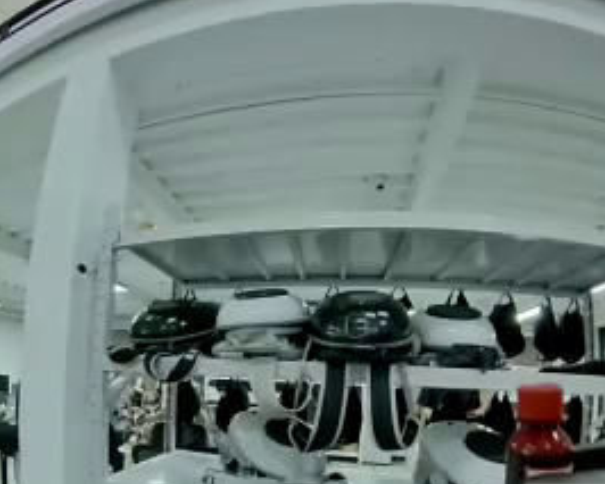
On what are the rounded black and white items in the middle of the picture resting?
On a white shelf.

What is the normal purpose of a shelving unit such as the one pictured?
Storing or displaying items.

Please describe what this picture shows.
The picture shows a white metal shelving unit holding rounded black and white items with straps, with dark items hanging in the background and a red-capped container at the lower right.

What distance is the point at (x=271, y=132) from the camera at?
2.27 meters.

